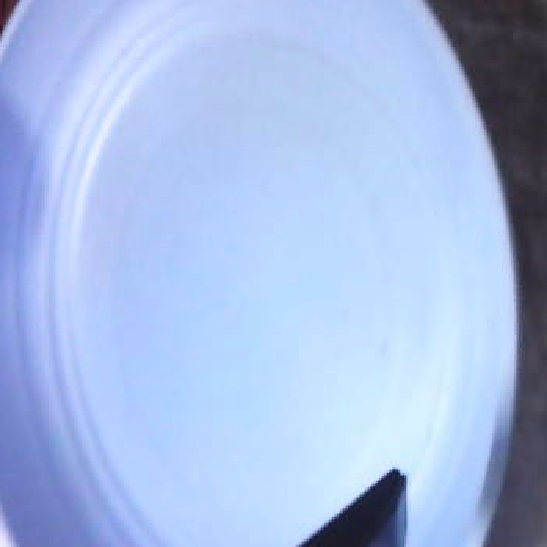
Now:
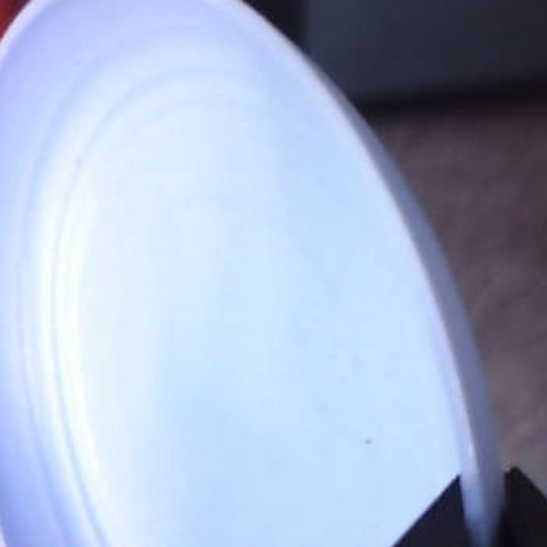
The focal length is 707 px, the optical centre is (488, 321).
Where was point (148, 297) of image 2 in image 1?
out of view
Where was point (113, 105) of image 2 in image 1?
out of view
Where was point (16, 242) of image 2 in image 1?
out of view
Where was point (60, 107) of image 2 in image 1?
out of view
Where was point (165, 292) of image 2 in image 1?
out of view
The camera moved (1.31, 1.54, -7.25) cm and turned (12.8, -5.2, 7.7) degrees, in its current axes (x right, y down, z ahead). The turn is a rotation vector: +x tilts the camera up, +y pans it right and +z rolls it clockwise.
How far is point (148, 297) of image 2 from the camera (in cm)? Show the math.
Match in image 1: out of view, so can't triangulate
Depth ≈ 19.0 cm
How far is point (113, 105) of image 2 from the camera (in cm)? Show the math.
Match in image 1: out of view, so can't triangulate
Depth ≈ 16.9 cm
